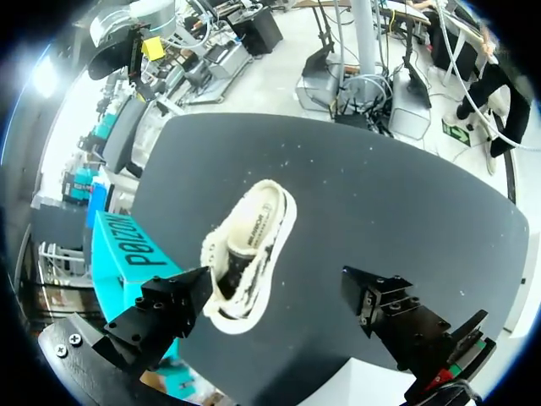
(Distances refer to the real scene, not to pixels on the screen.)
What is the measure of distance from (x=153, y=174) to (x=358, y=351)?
27.40 inches

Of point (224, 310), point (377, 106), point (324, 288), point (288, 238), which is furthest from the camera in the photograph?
point (377, 106)

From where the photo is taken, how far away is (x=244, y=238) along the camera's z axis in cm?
27.0

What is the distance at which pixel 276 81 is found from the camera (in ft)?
4.38

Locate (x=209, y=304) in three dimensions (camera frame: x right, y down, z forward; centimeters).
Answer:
(-9.7, 14.0, 22.2)

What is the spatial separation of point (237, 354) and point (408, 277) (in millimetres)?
344

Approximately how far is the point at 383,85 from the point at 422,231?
0.94m

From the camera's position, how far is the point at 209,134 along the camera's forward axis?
0.40 m

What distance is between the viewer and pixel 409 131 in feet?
2.39

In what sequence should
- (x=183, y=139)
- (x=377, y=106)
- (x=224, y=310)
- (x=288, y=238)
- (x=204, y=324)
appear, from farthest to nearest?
(x=377, y=106) → (x=183, y=139) → (x=204, y=324) → (x=288, y=238) → (x=224, y=310)

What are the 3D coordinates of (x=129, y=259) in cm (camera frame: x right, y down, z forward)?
(-30.2, 10.6, 26.7)

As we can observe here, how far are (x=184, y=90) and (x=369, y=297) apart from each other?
2.97 metres

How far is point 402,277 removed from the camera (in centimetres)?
20.0

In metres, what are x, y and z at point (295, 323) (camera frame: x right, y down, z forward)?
(0.032, 0.187, 0.246)

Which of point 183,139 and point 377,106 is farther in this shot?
point 377,106

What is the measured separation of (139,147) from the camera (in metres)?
2.18

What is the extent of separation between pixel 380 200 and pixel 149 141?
10.258 feet

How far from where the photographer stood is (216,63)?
50.41 inches

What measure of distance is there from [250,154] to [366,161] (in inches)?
8.40

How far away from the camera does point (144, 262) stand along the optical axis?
290 millimetres

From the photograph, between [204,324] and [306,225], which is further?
[204,324]

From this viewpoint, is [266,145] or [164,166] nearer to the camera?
[266,145]

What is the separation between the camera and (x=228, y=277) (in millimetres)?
234
